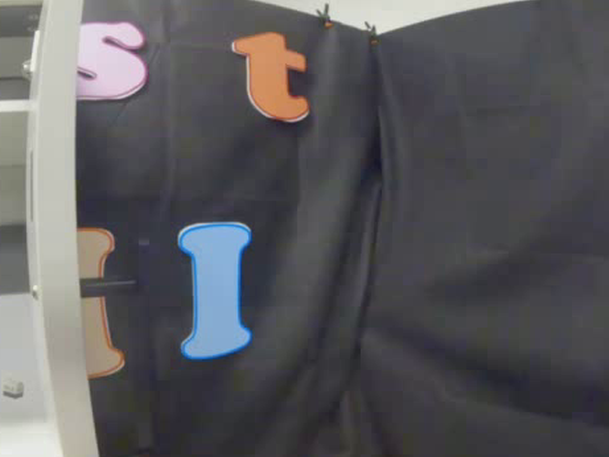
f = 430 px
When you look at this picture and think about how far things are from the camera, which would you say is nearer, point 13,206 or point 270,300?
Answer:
Point 13,206.
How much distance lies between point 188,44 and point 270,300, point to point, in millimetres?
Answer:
~564 millimeters.
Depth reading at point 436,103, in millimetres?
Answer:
~803 millimeters.
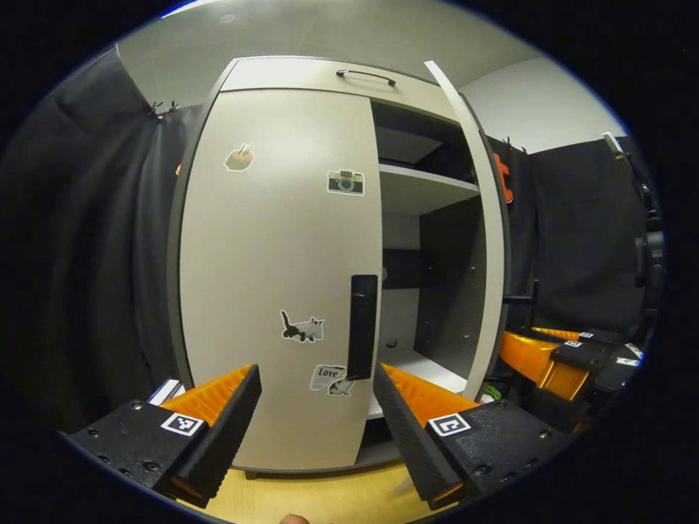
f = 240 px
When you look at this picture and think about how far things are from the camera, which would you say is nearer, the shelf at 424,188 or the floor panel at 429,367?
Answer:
The shelf.
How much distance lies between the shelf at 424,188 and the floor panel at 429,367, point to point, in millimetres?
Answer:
~489 millimeters.
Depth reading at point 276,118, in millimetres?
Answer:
~259 millimeters.
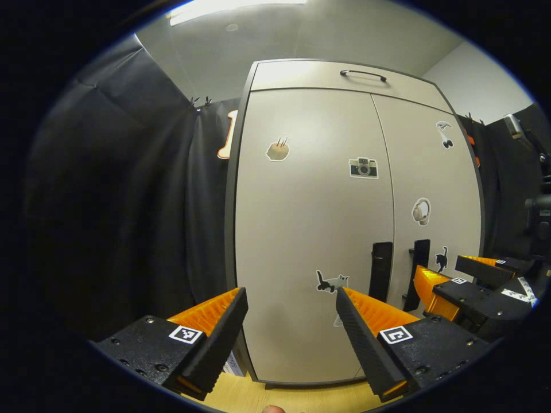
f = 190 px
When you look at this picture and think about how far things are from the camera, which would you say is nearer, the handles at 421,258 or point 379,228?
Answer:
The handles at 421,258.
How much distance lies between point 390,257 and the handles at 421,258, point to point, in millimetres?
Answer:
~53 millimeters.
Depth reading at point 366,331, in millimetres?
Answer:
~67 millimeters.
